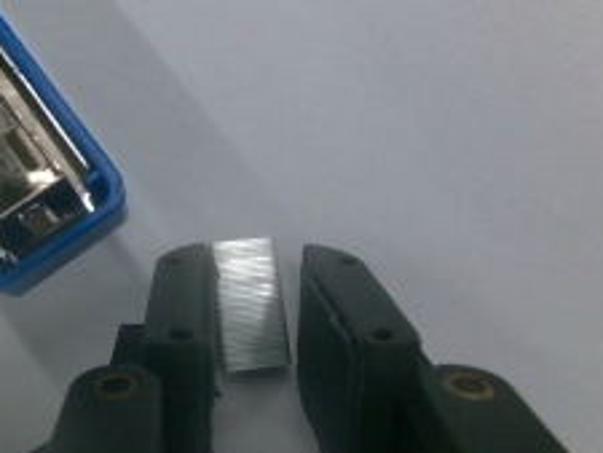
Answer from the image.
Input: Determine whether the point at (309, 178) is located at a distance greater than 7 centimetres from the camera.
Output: Yes.
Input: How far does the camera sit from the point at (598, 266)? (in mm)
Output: Approx. 130 millimetres.
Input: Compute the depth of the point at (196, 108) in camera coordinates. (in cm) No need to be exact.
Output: Approx. 12 centimetres.
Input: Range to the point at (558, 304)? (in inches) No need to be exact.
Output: Approx. 5 inches.
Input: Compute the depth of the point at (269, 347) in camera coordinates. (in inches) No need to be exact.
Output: Approx. 4 inches.
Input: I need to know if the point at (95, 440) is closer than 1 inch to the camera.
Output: No.
